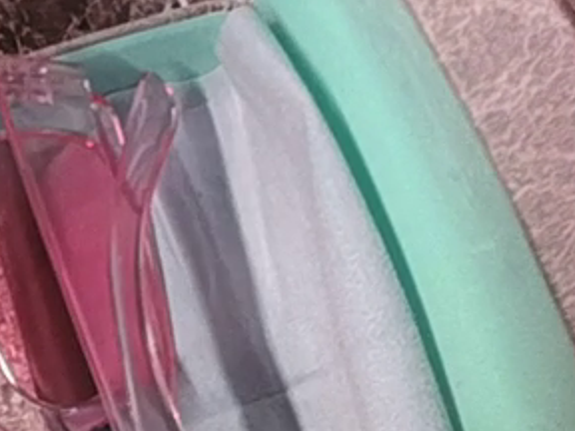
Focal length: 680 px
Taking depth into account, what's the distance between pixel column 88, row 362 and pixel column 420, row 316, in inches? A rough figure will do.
about 2 inches
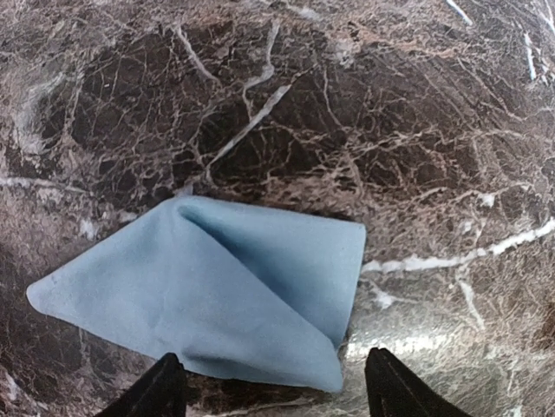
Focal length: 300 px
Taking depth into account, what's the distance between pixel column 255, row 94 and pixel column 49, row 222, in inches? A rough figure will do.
about 4 inches
